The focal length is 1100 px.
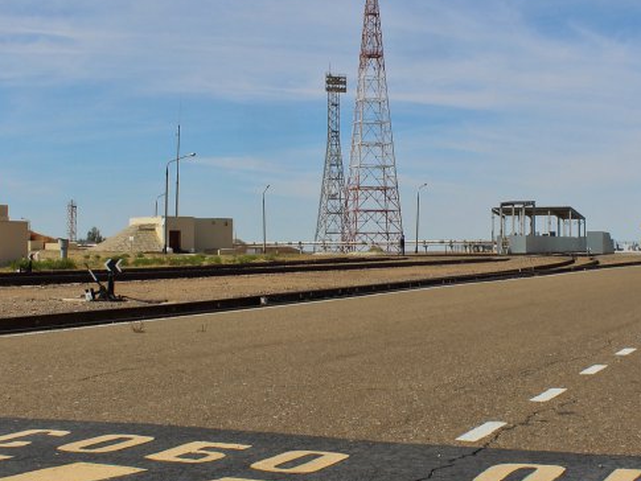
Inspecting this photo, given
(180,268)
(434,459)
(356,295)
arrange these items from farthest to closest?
1. (180,268)
2. (356,295)
3. (434,459)

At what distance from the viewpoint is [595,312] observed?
20903 millimetres

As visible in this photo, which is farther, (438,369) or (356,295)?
(356,295)

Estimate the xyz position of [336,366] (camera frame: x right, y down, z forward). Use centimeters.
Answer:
(18, 137, 1198)

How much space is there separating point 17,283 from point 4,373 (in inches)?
883

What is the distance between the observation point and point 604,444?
24.2 ft

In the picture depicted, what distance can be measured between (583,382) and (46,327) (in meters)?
10.6

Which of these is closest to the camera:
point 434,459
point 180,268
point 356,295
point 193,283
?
point 434,459

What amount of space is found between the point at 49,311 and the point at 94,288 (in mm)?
3881

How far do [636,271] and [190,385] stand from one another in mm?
41951

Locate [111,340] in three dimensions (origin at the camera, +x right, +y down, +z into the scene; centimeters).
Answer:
(-291, 139, 1562)

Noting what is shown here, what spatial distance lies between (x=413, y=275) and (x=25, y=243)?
22.3 m

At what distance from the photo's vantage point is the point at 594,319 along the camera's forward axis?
19117mm

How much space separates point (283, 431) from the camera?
26.2ft

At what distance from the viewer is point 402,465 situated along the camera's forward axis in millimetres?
6734

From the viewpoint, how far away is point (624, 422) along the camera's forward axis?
8265mm

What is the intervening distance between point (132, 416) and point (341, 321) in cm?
1033

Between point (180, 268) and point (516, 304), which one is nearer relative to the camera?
point (516, 304)

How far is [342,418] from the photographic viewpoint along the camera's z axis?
27.9 ft

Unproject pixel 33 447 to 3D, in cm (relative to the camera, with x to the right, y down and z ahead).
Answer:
(-191, 138, 753)

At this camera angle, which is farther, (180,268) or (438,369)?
(180,268)

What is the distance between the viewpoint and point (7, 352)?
554 inches

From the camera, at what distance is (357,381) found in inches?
422
